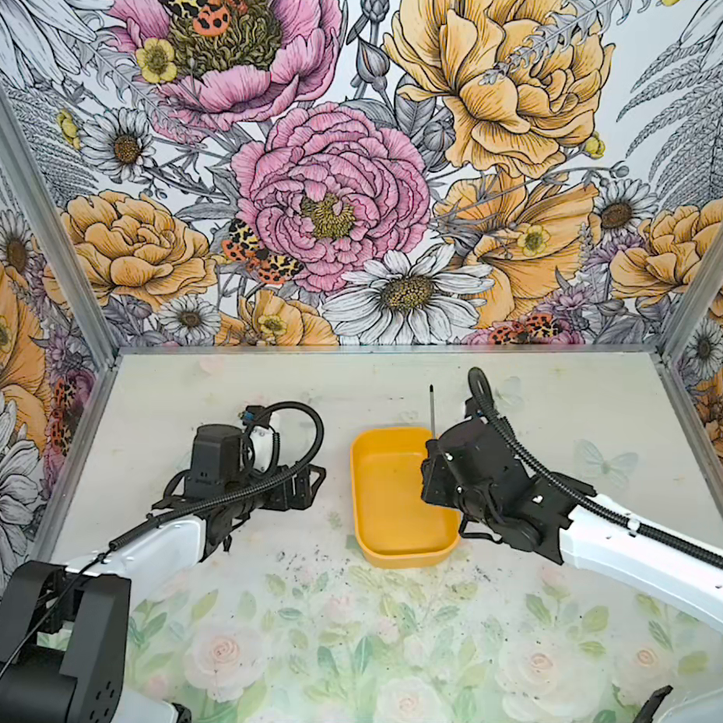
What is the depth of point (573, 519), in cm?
56.1
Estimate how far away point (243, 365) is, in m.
1.236
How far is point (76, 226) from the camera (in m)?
1.054
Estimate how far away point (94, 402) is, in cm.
121.4
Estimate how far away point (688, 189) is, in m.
1.008
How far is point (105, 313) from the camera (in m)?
1.209
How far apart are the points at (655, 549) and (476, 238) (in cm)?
71.1
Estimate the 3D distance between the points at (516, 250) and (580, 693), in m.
0.744
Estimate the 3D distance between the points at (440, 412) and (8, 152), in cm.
83.8
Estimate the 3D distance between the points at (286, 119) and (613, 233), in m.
0.608
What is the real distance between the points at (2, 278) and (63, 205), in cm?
18.3
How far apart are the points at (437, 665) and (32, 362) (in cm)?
82.3
